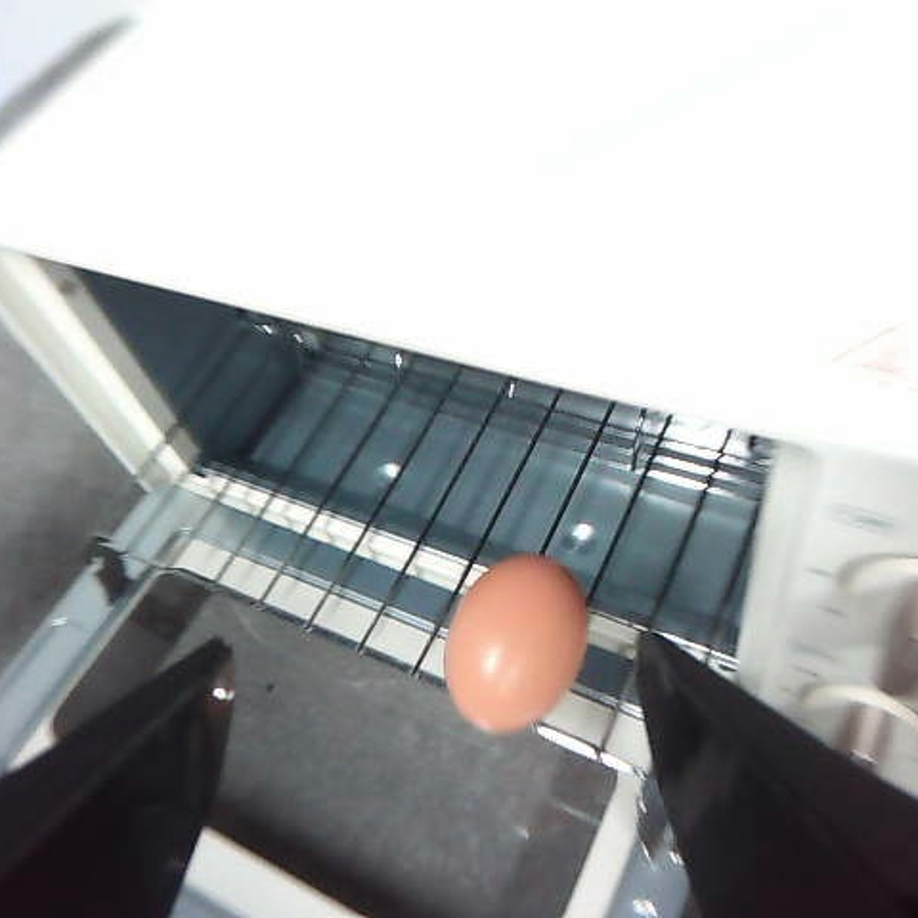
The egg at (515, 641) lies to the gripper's right.
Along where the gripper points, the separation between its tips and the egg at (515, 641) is 11.4 centimetres.
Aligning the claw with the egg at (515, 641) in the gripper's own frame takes 2.3 centimetres to the right and 7.1 centimetres down.
